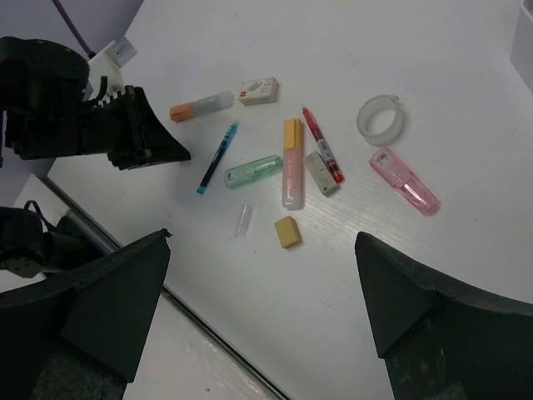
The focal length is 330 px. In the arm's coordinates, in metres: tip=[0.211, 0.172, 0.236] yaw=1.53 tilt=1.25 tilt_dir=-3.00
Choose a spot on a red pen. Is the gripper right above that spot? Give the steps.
Red pen: at (331, 164)
Where the gripper would land: (373, 280)
Gap right in the picture ~ -0.033 m
Gap up in the picture ~ 0.132 m
Picture right, in the arm's axes = (cos(yaw), sin(yaw)) = (cos(1.53), sin(1.53)) = (0.041, 0.999)
Picture up, in the arm's axes = (-sin(yaw), cos(yaw)) = (-0.999, 0.041)
Move = gap right * picture right + gap up * picture up = -0.033 * (0.041, 0.999) + 0.132 * (-0.999, 0.041) = (-0.133, -0.028) m
New position = tip + move = (0.211, 0.172) + (-0.133, -0.028) = (0.078, 0.144) m
Length of the move = sqrt((-0.133)**2 + (-0.028)**2) = 0.136 m
Lined up (within 0.02 m)? 0.136 >= 0.02, so no
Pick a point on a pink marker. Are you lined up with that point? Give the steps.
Pink marker: at (387, 164)
Where the gripper would land: (373, 280)
Gap right in the picture ~ 0.029 m
Gap up in the picture ~ 0.117 m
Picture right, in the arm's axes = (cos(yaw), sin(yaw)) = (cos(1.53), sin(1.53)) = (0.041, 0.999)
Picture up, in the arm's axes = (-sin(yaw), cos(yaw)) = (-0.999, 0.041)
Move = gap right * picture right + gap up * picture up = 0.029 * (0.041, 0.999) + 0.117 * (-0.999, 0.041) = (-0.116, 0.034) m
New position = tip + move = (0.211, 0.172) + (-0.116, 0.034) = (0.095, 0.206) m
Length of the move = sqrt((-0.116)**2 + 0.034**2) = 0.121 m
Lined up (within 0.02 m)? 0.121 >= 0.02, so no
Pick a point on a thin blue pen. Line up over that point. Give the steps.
Thin blue pen: at (231, 129)
Where the gripper would land: (373, 280)
Gap right in the picture ~ -0.180 m
Gap up in the picture ~ 0.221 m
Picture right, in the arm's axes = (cos(yaw), sin(yaw)) = (cos(1.53), sin(1.53)) = (0.041, 0.999)
Picture up, in the arm's axes = (-sin(yaw), cos(yaw)) = (-0.999, 0.041)
Move = gap right * picture right + gap up * picture up = -0.180 * (0.041, 0.999) + 0.221 * (-0.999, 0.041) = (-0.228, -0.171) m
New position = tip + move = (0.211, 0.172) + (-0.228, -0.171) = (-0.017, 0.001) m
Length of the move = sqrt((-0.228)**2 + (-0.171)**2) = 0.285 m
Lined up before the move (within 0.02 m)? 0.285 >= 0.02, so no
